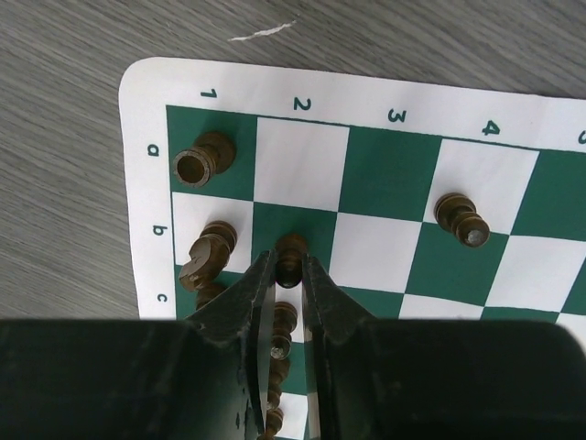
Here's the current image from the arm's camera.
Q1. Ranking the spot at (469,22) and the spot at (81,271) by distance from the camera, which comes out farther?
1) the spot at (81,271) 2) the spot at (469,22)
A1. 1

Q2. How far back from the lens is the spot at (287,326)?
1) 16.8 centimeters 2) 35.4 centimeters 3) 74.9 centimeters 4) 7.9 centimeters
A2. 1

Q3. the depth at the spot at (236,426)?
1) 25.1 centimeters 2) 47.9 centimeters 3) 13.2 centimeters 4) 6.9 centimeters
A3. 4

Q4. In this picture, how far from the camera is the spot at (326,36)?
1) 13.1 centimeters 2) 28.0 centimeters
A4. 1

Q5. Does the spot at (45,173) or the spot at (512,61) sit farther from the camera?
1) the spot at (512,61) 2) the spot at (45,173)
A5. 2

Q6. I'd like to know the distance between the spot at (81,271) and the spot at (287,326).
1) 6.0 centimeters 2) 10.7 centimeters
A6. 2

